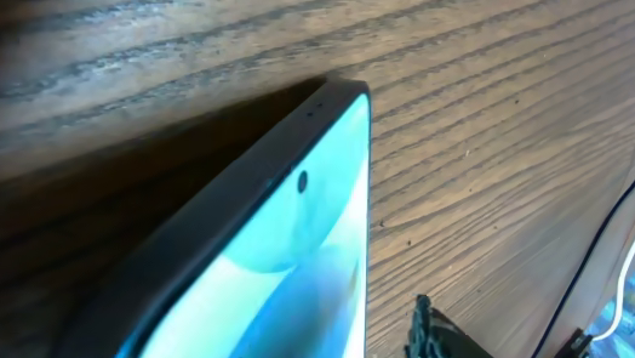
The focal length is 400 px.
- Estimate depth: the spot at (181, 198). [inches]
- ~3.1in
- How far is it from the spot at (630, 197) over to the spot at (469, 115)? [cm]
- ~36.2cm
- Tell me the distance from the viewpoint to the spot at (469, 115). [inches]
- ~5.1in
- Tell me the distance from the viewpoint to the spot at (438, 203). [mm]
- ~140mm
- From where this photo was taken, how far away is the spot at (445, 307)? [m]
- ~0.185m
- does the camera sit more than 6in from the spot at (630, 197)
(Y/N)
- Y
